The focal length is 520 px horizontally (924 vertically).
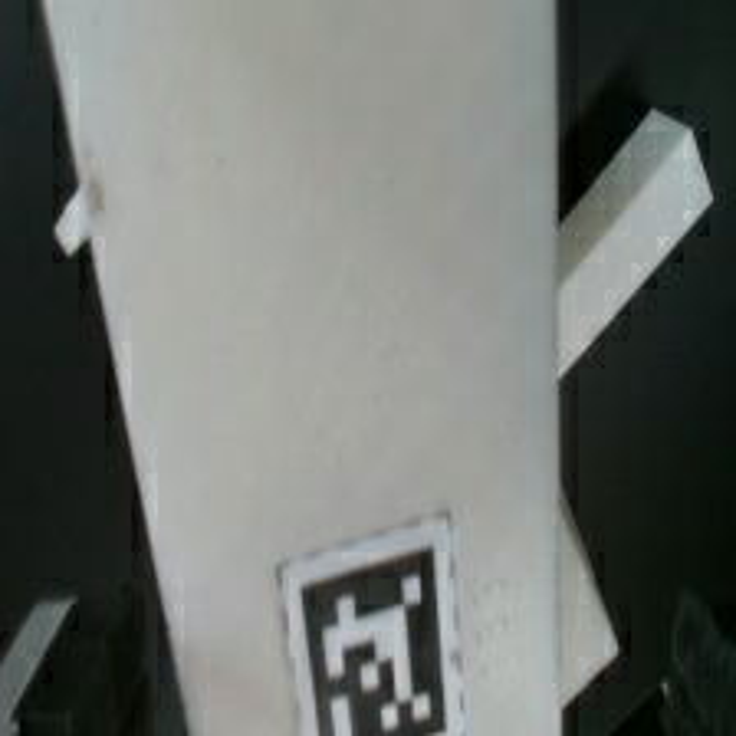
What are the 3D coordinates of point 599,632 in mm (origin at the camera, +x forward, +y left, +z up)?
(121, -52, -35)

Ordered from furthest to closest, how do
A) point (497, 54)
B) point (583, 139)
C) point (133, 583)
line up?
1. point (133, 583)
2. point (583, 139)
3. point (497, 54)

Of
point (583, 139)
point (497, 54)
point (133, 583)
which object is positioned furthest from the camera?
point (133, 583)

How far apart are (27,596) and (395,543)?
0.923 feet

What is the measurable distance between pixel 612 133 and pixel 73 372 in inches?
10.10

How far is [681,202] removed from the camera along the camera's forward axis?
208mm

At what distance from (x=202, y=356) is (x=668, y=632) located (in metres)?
0.31

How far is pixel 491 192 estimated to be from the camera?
6.6 centimetres

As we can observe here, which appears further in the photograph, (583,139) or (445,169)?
(583,139)

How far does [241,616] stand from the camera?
0.250ft

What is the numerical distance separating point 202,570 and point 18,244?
0.704 feet

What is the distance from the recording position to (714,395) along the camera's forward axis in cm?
26.1

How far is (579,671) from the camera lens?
0.12 metres

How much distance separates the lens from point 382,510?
0.07 meters

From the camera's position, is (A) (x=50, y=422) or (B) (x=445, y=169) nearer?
(B) (x=445, y=169)

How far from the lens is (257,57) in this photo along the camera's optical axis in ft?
0.20

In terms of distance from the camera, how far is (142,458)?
0.07 metres

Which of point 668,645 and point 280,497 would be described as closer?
point 280,497

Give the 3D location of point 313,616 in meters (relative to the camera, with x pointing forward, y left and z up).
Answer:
(0.077, 0.009, -0.021)

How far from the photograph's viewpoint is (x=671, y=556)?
282 mm

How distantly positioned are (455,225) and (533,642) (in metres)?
0.04

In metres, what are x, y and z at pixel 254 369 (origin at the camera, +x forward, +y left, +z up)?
(0.068, 0.016, -0.001)
